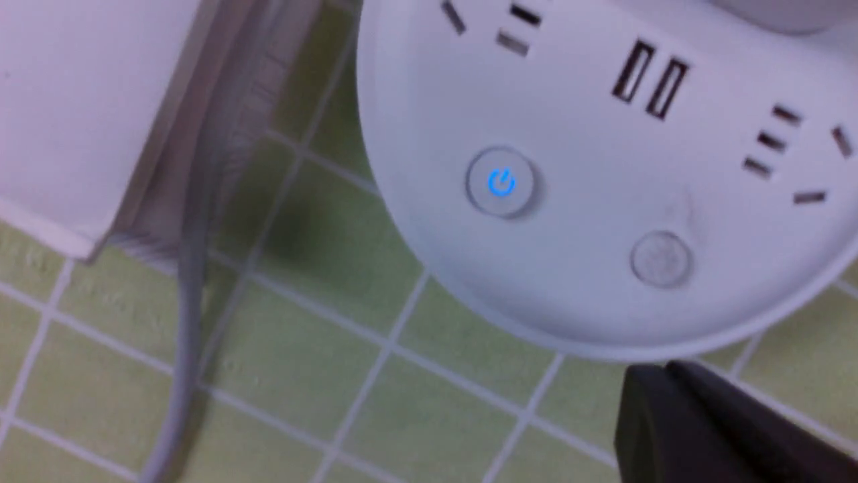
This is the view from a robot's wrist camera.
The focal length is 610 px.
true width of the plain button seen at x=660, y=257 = 1.5 centimeters.
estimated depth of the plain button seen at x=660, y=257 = 14.9 centimeters.
